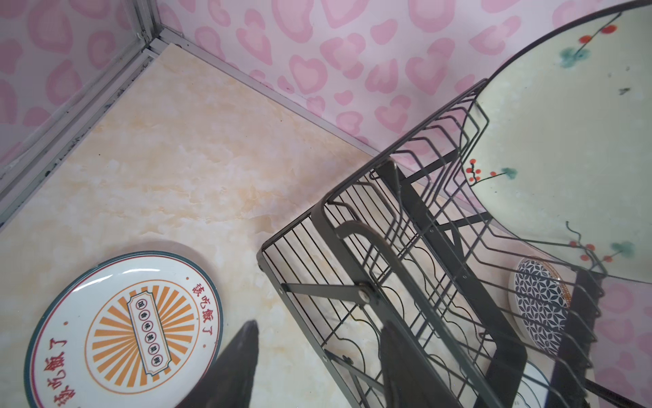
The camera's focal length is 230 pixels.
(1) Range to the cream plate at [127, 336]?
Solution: The distance between the camera and the cream plate at [127, 336] comes out to 26.2 centimeters.
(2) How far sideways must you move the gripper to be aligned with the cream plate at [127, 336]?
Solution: The lateral move that lines the hand up with the cream plate at [127, 336] is 22.0 centimeters left.
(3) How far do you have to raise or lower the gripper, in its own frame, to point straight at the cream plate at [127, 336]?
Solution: In the gripper's frame, the cream plate at [127, 336] sits relative to its pointing line, up or down, at 15.9 centimeters down.
